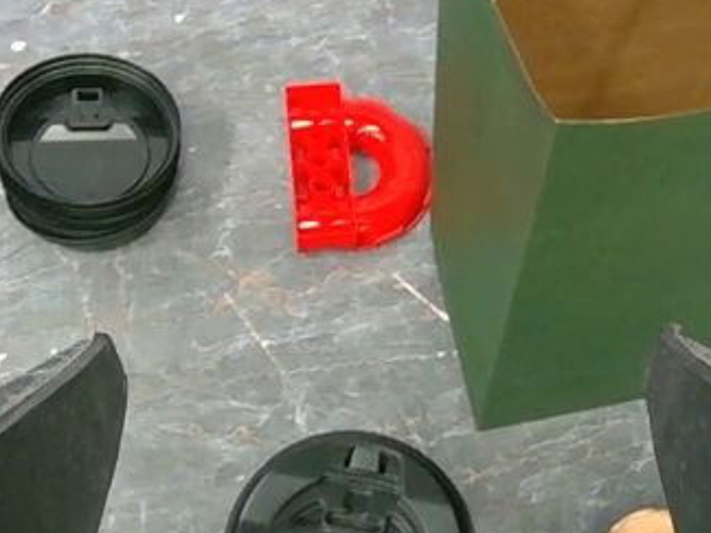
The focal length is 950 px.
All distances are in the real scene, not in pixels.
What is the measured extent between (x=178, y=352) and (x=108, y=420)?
34.8 cm

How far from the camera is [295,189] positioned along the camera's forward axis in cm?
50.6

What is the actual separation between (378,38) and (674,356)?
0.461 metres

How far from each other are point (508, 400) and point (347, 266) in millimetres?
126

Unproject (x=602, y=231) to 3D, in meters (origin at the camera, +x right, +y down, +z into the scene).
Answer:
(0.072, -0.010, 0.273)

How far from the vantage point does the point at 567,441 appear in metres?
0.456

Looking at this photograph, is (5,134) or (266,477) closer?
(266,477)

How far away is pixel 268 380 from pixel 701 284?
0.228m

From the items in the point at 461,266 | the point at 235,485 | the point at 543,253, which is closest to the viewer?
the point at 543,253

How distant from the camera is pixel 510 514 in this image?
44.2cm

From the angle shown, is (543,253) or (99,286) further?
(99,286)

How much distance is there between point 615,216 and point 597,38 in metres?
0.135

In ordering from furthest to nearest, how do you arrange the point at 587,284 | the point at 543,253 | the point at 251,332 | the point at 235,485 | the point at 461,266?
the point at 251,332
the point at 235,485
the point at 461,266
the point at 587,284
the point at 543,253

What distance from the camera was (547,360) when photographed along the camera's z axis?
37.5 centimetres

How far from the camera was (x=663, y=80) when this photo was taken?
40.8 cm

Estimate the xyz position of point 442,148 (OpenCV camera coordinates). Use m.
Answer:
(0.037, -0.050, 0.396)

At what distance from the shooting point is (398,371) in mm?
476

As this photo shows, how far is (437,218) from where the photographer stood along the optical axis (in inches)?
17.93

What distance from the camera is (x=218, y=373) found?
0.480 meters

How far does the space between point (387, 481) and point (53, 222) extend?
239 millimetres

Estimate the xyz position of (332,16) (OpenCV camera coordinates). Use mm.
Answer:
(-14, -152, 576)

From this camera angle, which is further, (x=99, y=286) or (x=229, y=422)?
(x=99, y=286)

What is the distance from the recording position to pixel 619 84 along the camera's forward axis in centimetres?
40.6
